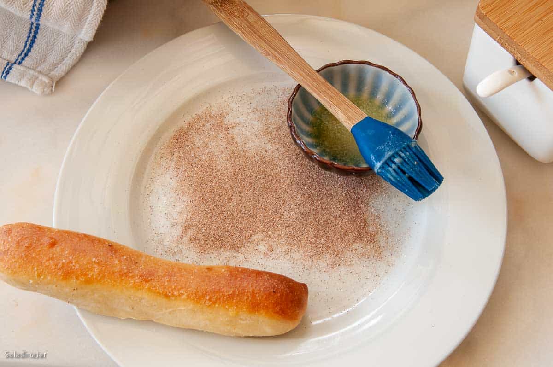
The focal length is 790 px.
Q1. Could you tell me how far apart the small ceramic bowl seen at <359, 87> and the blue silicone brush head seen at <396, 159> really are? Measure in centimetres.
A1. About 7.6 centimetres

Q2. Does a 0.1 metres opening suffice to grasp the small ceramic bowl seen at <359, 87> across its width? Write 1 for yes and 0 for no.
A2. 1

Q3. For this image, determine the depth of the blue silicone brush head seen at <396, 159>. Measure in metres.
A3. About 0.439 metres

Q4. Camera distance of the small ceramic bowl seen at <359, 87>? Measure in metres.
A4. About 0.497 metres

